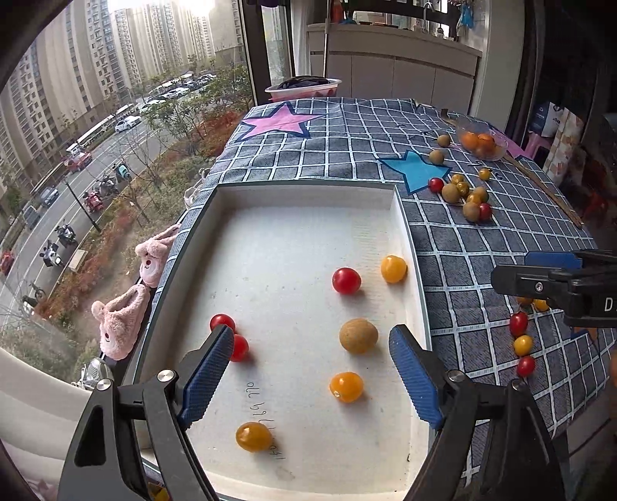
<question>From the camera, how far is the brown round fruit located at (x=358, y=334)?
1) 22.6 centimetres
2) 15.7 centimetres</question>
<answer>2</answer>
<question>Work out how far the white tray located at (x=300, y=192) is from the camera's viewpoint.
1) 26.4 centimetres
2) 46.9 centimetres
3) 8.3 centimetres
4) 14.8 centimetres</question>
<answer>1</answer>
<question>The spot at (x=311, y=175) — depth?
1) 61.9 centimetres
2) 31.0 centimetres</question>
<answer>2</answer>
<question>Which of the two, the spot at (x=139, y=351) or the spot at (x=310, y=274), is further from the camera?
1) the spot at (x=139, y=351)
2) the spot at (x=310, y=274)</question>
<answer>1</answer>
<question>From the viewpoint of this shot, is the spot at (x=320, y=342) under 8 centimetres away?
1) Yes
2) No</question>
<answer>2</answer>
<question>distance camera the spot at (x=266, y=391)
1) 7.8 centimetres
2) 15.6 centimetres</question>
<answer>2</answer>
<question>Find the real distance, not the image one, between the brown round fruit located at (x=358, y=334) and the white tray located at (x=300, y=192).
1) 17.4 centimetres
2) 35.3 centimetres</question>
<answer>1</answer>
